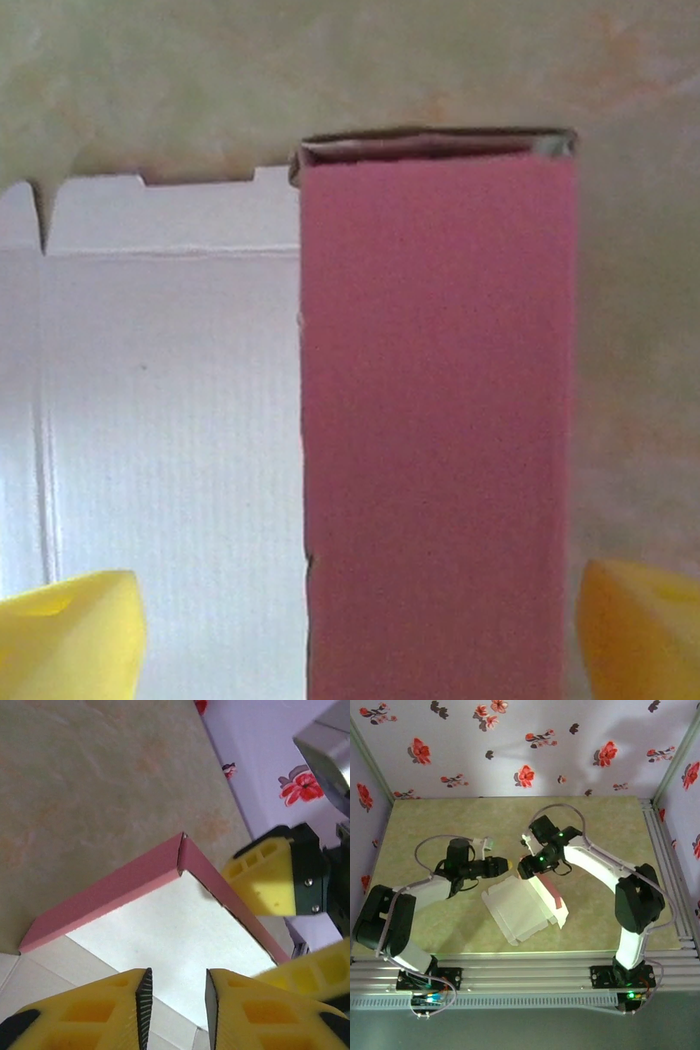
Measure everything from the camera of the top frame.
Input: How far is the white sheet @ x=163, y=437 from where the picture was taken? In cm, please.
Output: approx. 22.9 cm
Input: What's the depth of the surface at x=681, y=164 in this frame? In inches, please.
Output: approx. 6.9 in
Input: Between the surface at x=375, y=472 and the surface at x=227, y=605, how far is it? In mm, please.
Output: approx. 184 mm
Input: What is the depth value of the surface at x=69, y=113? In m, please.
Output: approx. 0.226 m
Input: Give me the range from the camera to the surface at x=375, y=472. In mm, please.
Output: approx. 67 mm
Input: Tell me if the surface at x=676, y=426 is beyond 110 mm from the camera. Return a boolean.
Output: true
